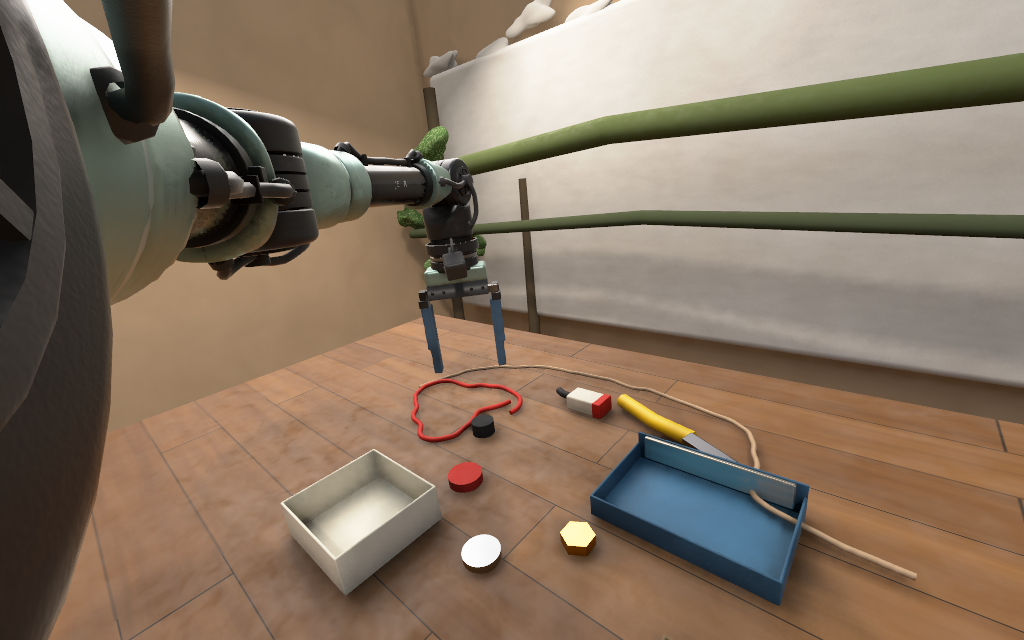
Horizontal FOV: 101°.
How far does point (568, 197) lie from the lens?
2.17 meters

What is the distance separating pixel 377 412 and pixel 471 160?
154.4 centimetres

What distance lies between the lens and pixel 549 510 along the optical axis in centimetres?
48.0

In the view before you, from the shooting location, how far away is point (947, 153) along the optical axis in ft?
4.15

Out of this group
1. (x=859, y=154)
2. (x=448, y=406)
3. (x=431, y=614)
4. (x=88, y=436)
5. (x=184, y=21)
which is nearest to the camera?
(x=88, y=436)

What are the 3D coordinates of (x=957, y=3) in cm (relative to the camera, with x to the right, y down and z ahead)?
(122.7, -87.2, 116.8)

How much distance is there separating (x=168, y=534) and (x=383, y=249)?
2.36m

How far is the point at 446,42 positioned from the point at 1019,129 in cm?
253.6

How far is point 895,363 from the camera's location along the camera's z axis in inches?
58.90

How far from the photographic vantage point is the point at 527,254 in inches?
95.99

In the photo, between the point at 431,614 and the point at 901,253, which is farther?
the point at 901,253

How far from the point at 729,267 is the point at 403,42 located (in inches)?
92.96

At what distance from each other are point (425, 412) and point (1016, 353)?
178.2 centimetres

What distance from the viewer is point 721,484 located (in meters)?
0.48

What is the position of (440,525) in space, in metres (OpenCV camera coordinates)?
(-0.080, 0.231, 0.477)

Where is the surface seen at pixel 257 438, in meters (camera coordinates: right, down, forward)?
(-0.423, 0.197, 0.704)

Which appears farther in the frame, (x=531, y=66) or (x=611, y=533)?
(x=531, y=66)

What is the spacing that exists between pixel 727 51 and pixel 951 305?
113.5cm

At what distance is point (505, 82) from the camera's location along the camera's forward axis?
7.244ft

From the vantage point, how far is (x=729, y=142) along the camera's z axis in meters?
1.62

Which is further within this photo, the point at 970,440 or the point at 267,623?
the point at 970,440

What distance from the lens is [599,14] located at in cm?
180.0

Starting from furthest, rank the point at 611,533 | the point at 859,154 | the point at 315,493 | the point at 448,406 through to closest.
the point at 859,154
the point at 448,406
the point at 315,493
the point at 611,533
